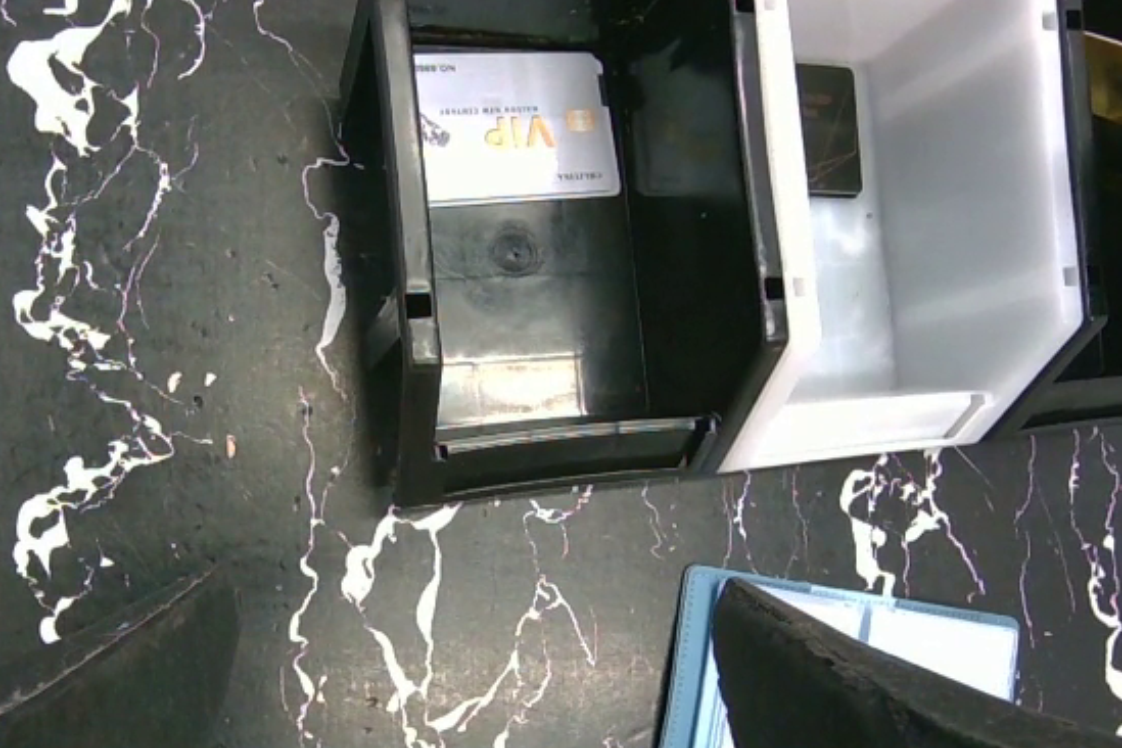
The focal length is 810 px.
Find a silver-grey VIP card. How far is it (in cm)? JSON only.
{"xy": [511, 121], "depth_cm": 30.0}
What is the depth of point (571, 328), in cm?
30.9
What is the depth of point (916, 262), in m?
0.333
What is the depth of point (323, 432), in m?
0.287
